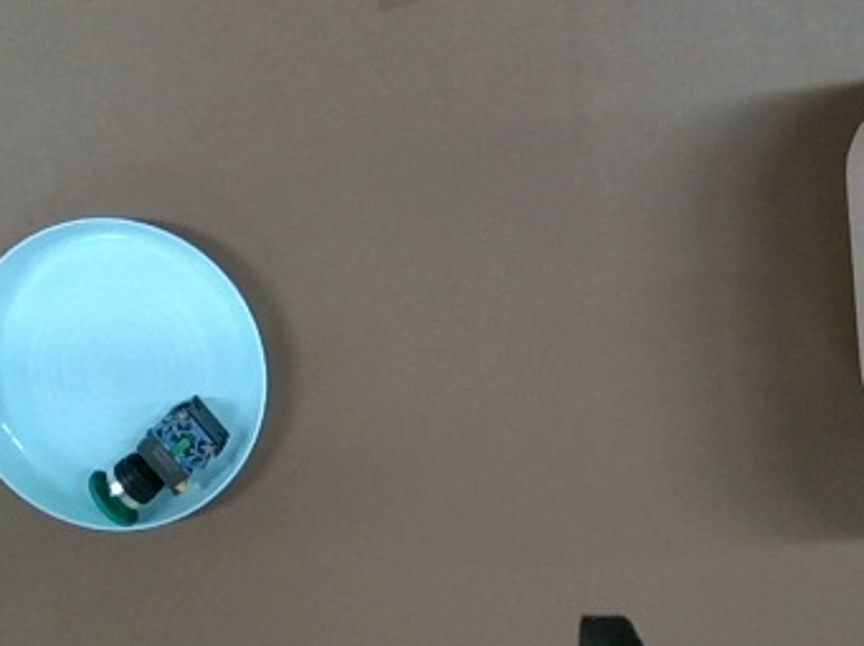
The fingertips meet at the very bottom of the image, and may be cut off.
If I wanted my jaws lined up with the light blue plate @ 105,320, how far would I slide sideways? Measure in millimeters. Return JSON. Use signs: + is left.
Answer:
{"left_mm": 140}
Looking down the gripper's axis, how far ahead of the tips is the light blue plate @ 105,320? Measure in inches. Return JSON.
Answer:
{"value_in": 16.5}
